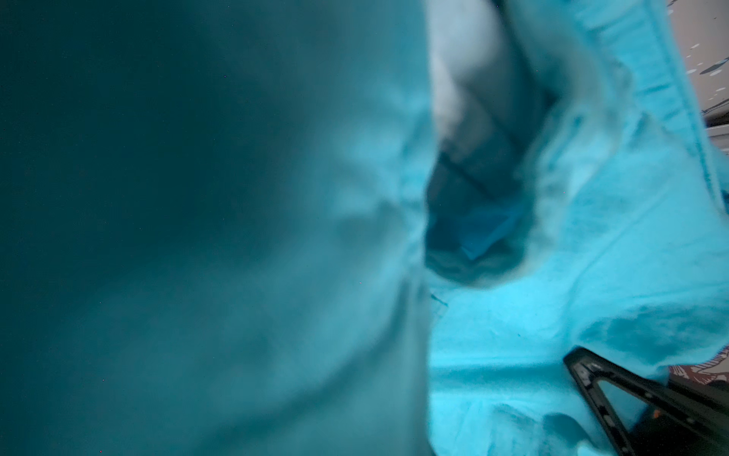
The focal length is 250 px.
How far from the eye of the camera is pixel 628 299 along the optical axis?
130 mm

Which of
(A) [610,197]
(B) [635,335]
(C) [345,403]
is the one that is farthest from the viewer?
(B) [635,335]

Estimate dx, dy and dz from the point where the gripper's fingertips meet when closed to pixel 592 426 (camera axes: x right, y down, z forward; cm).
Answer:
(12.9, 5.6, 4.7)

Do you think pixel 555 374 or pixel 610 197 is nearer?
pixel 610 197

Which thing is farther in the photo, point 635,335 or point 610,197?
point 635,335

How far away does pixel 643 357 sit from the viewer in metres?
0.145

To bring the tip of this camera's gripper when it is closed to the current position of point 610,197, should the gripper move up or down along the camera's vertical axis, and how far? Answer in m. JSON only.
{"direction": "up", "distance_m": 0.060}

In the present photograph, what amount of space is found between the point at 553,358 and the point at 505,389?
0.108 ft

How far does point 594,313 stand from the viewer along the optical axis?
138mm

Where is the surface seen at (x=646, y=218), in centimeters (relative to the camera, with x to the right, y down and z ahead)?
(11.7, -0.2, 10.4)

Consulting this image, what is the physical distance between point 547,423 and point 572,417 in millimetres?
14

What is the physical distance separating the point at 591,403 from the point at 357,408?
150mm

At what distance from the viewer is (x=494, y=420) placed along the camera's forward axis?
15.3 centimetres

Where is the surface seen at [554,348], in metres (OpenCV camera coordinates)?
(0.112, 0.068, 0.147)

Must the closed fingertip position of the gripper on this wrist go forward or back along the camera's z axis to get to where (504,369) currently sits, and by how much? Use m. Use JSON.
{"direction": "forward", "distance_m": 0.053}

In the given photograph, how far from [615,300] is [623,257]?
28mm

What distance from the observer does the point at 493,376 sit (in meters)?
0.148

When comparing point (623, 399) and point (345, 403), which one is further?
point (623, 399)

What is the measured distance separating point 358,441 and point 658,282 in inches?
5.89

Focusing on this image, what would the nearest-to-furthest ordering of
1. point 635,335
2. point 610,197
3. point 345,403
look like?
1. point 345,403
2. point 610,197
3. point 635,335

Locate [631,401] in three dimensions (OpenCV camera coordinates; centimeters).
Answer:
(15.3, 9.4, 14.4)

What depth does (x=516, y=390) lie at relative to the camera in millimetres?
148

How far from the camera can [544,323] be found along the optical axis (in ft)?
0.464

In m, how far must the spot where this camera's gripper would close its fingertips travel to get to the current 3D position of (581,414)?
0.147

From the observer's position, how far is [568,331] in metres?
0.144

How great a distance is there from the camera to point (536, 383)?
0.483 ft

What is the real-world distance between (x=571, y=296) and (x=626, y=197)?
0.186ft
